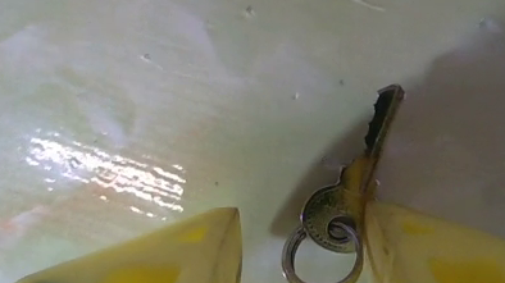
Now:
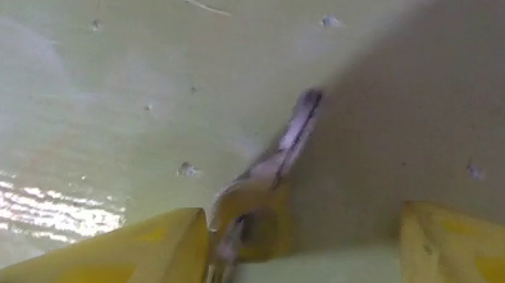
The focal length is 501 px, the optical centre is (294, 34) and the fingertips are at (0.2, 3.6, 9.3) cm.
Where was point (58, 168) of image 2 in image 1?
[201, 147]
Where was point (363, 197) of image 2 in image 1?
[503, 206]
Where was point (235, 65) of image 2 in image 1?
[385, 62]
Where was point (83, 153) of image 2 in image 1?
[227, 135]
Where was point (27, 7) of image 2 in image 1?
out of view
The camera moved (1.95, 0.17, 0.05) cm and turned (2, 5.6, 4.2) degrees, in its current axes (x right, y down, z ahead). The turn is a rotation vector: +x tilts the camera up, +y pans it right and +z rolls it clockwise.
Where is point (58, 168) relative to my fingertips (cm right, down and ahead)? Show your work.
Same point in image 1: (201, 147)
Lens distortion: small
Without the rotation = (201, 147) rotated by (-2, -5.6, -4.2) degrees = (158, 177)
Shift in x = 158 - 58 = 100 px
Pixels from centre = 158 - 294 = -136 px
Depth = (focal length · move right - pixels from centre · move ahead) / shift = (501 · 1.95 - (-136) · 0.05) / 100 = (976.95 - (-6.8)) / 100 = 983.75 / 100 = 9.8 cm
Right of the camera = (x - centre x) · depth / focal length = (58 - 294) · 9.8 / 501 = -4.6 cm
Down from the camera = (y - centre y) · depth / focal length = (168 - 34) · 9.8 / 501 = 2.6 cm
From the fingertips = (right, down, depth) - fingertips = (-4.6, 2.6, 9.8) - (0.2, 3.6, 9.3) = (-4.8, -1.0, 0.5) cm
Is that point where the fingertips would close? maybe
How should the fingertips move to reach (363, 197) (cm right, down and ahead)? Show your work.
Same point in image 1: (503, 206)
Lens distortion: small
Without the rotation = (503, 206) rotated by (-2, -5.6, -4.2) degrees = (462, 205)
Shift in x = 462 - 363 = 99 px
Pixels from centre = 462 - 294 = 168 px
Depth = (focal length · move right - pixels from centre · move ahead) / shift = (501 · 1.95 - 168 · 0.05) / 99 = (976.95 - 8.4) / 99 = 968.55 / 99 = 9.8 cm
Right of the camera = (x - centre x) · depth / focal length = (363 - 294) · 9.8 / 501 = 1.3 cm
Down from the camera = (y - centre y) · depth / focal length = (197 - 34) · 9.8 / 501 = 3.2 cm
From the fingertips = (right, down, depth) - fingertips = (1.3, 3.2, 9.8) - (0.2, 3.6, 9.3) = (1.1, -0.4, 0.5) cm
Is that point where the fingertips would close? maybe
